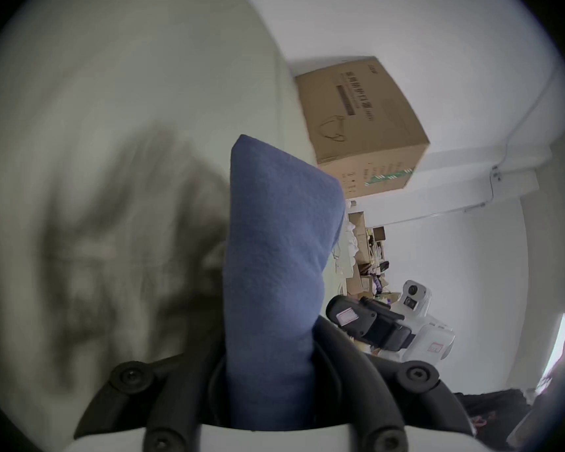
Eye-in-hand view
closer to viewer point (396, 282) vs point (363, 230) = point (363, 230)
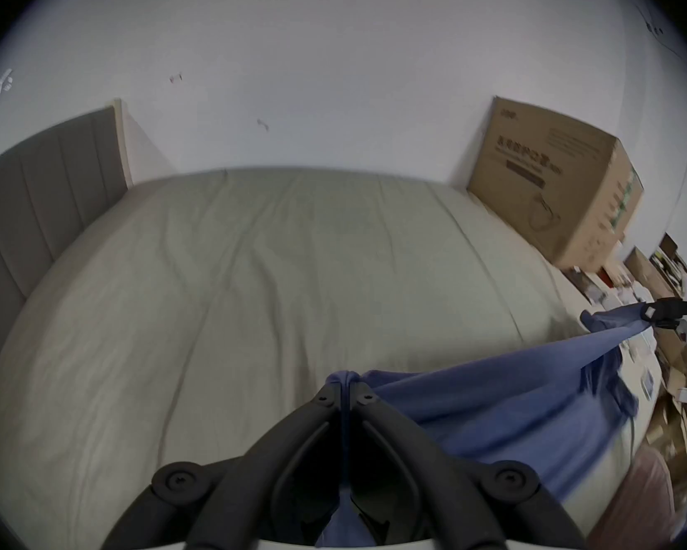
closer to viewer point (392, 304) vs point (392, 133) = point (392, 304)
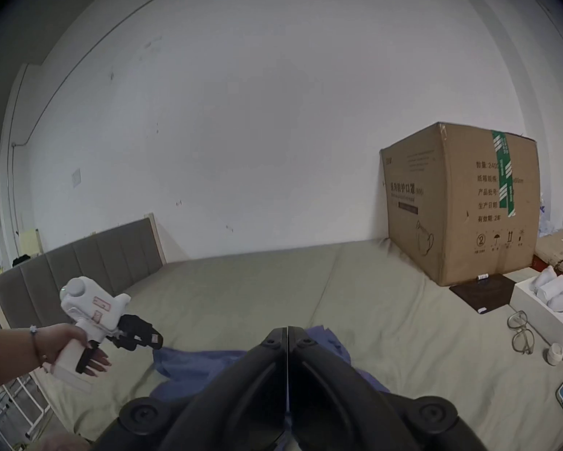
closer to viewer point (193, 249) vs point (284, 258) = point (284, 258)
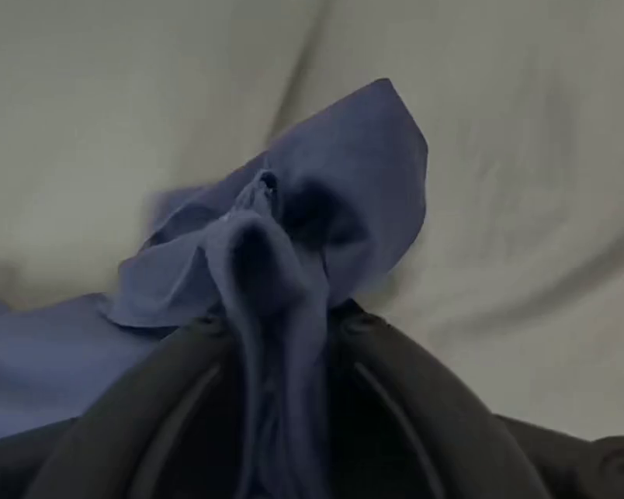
closer to viewer point (126, 253) vs point (105, 458) = point (105, 458)
